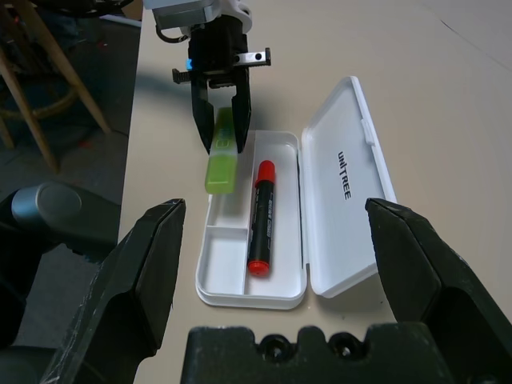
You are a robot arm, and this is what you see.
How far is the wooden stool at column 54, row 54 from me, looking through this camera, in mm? 1273mm
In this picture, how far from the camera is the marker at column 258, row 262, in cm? 24.7cm
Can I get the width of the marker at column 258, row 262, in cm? 1.7cm
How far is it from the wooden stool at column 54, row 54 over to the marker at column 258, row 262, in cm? 144.5cm
